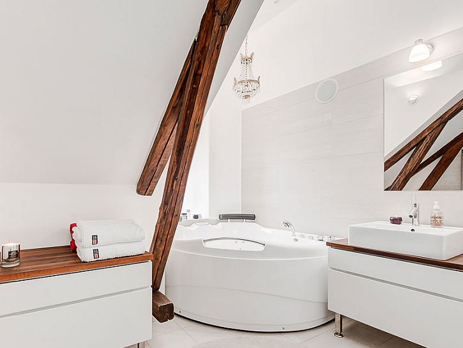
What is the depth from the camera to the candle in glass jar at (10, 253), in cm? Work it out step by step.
Edges: (9, 242), (9, 267)
Physical size across the view ≈ 13.4 cm
Apparent size = 267 − 242 = 25 px
Focal length ≈ 300 px
Distance = focal length × physical size ÷ apparent size = 300 × 13.4 ÷ 25 = 160.8 cm
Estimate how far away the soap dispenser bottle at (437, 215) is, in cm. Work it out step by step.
Edges: (436, 201), (436, 227)
Physical size across the view ≈ 18.4 cm
Apparent size = 227 − 201 = 26 px
Distance = focal length × physical size ÷ apparent size = 300 × 18.4 ÷ 26 = 212.3 cm
